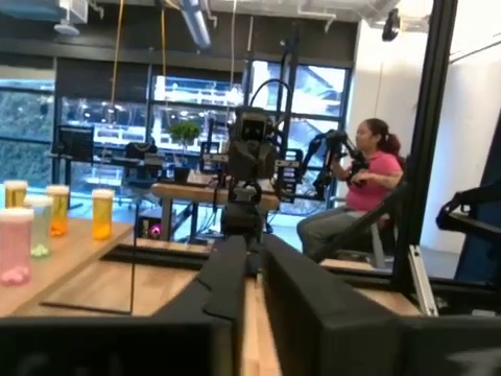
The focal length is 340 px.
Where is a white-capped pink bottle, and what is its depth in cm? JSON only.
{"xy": [16, 217], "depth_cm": 27.8}
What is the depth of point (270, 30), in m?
4.241
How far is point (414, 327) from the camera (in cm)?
3.5
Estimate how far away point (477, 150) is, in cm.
317.1
